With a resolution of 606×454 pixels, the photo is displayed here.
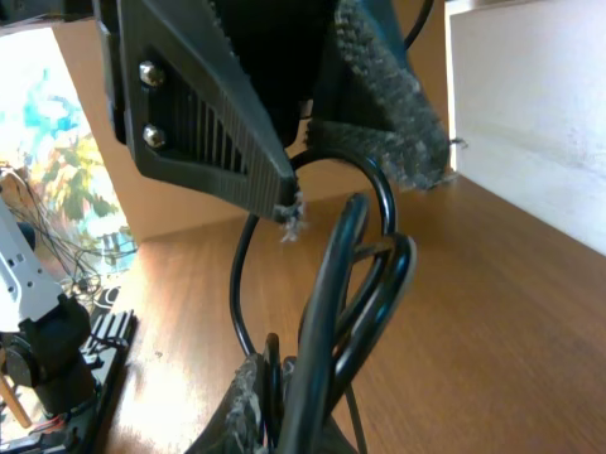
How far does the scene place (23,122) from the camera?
91.96 inches

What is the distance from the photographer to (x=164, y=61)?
11.2 cm

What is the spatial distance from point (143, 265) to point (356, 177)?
1.813 feet

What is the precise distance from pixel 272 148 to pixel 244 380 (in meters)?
0.052

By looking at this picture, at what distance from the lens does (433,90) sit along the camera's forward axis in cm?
98.9

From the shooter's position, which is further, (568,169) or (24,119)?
(24,119)

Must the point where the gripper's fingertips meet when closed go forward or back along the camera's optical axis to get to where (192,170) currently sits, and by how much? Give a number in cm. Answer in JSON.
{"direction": "forward", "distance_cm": 2.8}

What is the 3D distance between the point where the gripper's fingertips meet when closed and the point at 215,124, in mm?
67

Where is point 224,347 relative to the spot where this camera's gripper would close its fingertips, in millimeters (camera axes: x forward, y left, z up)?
(494, 109, -140)

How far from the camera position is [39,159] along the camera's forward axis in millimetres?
2427

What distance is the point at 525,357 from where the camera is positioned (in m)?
0.489

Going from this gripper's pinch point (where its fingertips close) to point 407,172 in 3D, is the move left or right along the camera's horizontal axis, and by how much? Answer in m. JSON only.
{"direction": "right", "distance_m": 0.038}

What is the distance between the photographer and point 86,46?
815mm

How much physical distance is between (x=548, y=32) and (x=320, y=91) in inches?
26.55

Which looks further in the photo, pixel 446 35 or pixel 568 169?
pixel 446 35

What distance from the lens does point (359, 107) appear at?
0.142 m

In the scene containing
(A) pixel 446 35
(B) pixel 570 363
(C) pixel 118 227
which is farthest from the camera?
(C) pixel 118 227

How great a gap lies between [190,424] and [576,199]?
2.185ft

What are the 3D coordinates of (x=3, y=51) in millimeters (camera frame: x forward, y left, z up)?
(2173, 1676, 985)

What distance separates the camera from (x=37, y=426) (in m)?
0.458

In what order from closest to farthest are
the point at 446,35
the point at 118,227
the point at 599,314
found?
the point at 599,314
the point at 446,35
the point at 118,227

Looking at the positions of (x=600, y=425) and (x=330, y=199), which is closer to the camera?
(x=600, y=425)

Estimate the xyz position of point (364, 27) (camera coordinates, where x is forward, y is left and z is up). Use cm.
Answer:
(13.4, -2.0, 6.5)

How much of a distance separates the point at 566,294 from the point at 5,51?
279.4 centimetres

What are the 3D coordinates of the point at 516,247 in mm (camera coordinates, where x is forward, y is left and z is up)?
(700, -355, -35)

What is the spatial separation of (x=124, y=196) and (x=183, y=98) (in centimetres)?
93.6

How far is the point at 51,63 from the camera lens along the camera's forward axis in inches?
88.40
